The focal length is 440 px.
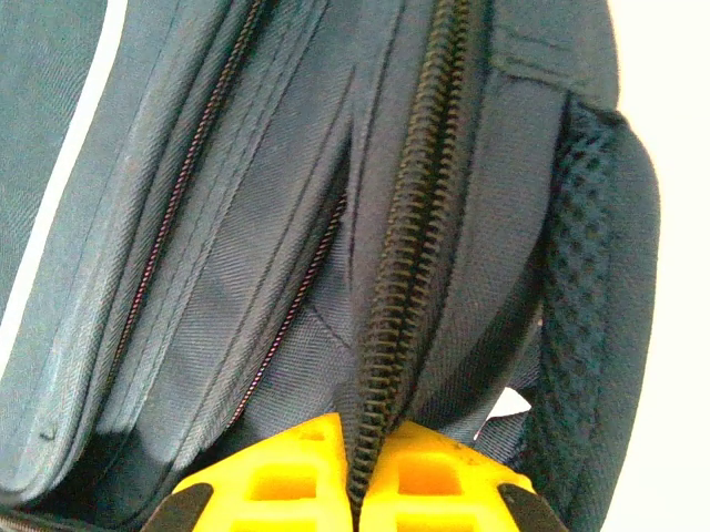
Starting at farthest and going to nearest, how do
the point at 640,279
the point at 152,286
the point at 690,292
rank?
the point at 690,292, the point at 152,286, the point at 640,279

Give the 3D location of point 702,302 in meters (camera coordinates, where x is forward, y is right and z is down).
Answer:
(0.144, 0.116, 0.010)

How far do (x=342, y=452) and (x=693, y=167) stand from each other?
145mm

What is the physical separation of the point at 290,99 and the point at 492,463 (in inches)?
3.19

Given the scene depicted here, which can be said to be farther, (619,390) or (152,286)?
(152,286)

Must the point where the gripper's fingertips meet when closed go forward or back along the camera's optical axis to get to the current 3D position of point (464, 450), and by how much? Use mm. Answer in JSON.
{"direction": "back", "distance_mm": 21}

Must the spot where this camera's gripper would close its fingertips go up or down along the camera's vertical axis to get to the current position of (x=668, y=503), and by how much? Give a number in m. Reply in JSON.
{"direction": "down", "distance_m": 0.049}

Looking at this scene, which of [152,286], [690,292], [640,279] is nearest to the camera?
[640,279]

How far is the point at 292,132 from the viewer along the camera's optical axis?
9.4 cm

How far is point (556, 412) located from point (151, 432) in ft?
0.322

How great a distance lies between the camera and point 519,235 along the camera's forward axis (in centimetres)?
9.1

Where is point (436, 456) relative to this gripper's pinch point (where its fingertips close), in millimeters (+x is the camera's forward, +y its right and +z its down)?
(-23, 13, -5)

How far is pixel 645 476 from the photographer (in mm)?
158

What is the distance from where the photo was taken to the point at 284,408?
109 mm

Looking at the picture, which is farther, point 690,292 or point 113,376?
point 690,292

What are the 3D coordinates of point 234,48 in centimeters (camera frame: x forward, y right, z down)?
(9.5, -2.6, -4.9)

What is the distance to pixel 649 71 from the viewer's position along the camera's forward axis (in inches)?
5.46

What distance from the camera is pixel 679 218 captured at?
0.467 ft

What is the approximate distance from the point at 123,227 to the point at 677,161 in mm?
165

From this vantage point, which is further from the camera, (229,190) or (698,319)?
(698,319)

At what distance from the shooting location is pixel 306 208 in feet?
0.304

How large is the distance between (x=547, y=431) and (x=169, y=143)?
0.103 meters

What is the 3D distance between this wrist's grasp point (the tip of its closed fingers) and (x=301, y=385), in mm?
21

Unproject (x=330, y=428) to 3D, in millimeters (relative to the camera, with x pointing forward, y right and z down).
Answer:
(82, -5, 30)

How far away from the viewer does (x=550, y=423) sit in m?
0.091

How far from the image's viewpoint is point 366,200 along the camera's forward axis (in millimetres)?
84
